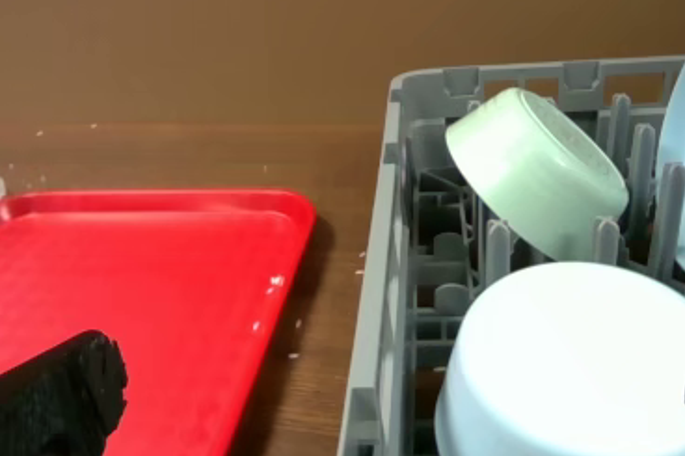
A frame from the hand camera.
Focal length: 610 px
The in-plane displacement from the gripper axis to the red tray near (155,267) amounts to 7.1 inches to the left and 7.5 inches down.
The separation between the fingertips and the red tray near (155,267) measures 15.2 inches.
